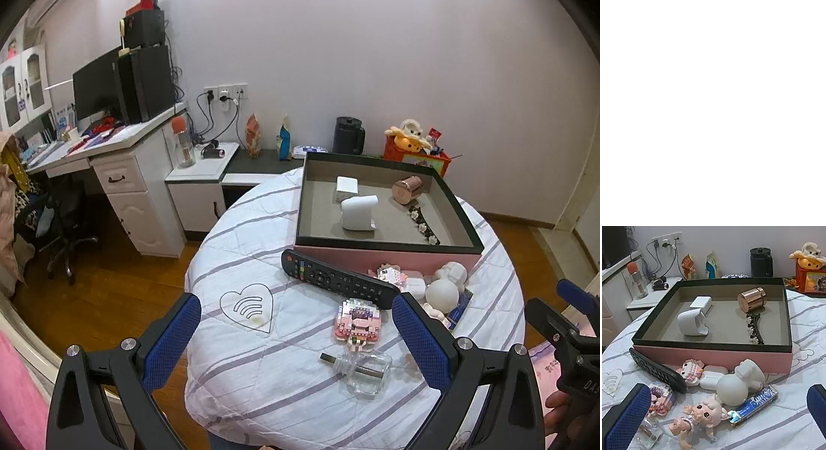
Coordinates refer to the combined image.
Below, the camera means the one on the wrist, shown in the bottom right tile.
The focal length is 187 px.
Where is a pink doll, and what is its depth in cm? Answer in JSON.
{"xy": [698, 417], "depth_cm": 21.3}
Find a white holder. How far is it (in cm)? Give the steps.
Pixel: (692, 322)
Edge pixels: (688, 310), (695, 335)
Apparent size = √((695 − 688)² + (335 − 310)²) = 26 px
True size ≈ 5.2 cm
Distance = focal length × true size ÷ apparent size = 187 × 5.2 ÷ 26 = 37.4 cm
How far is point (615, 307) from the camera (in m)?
1.041
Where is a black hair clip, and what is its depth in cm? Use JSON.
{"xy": [754, 329], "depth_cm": 35.3}
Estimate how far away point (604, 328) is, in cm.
108.7
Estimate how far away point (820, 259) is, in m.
0.871
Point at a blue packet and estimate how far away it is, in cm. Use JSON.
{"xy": [753, 405], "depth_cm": 24.0}
